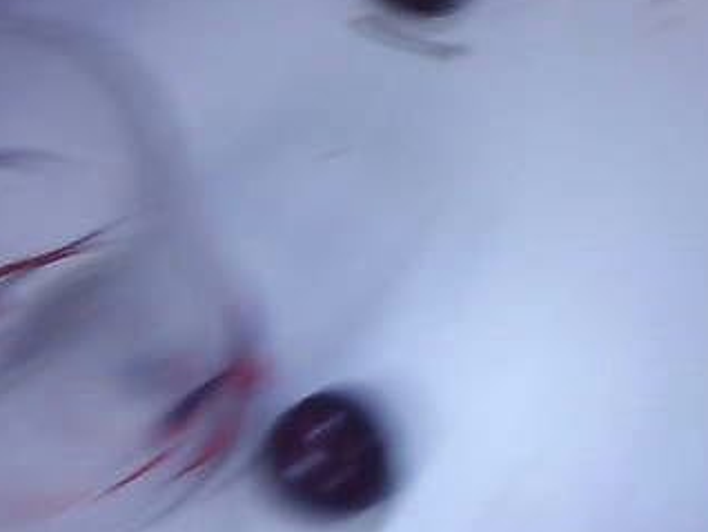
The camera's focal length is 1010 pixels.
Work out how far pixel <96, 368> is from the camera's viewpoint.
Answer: 260 millimeters.
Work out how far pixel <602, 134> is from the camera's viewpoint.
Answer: 271 millimeters.
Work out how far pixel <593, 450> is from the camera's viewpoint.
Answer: 231 millimeters.
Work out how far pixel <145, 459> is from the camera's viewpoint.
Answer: 247 millimeters.
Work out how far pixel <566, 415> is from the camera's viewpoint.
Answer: 236 millimeters.
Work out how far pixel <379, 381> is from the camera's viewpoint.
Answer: 249 millimeters.
